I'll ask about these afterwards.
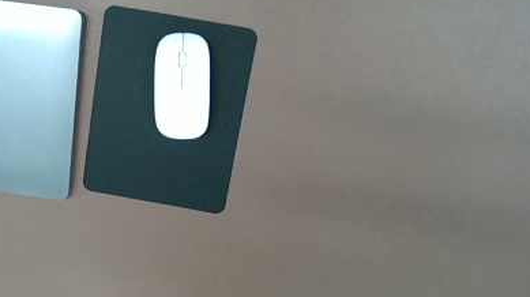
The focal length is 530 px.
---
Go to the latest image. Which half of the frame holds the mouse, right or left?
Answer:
Left.
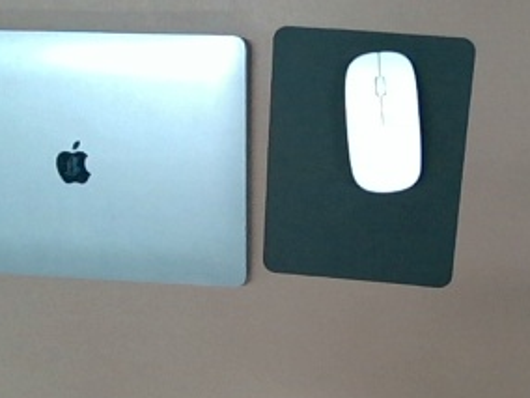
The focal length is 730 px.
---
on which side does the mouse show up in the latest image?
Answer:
Right.
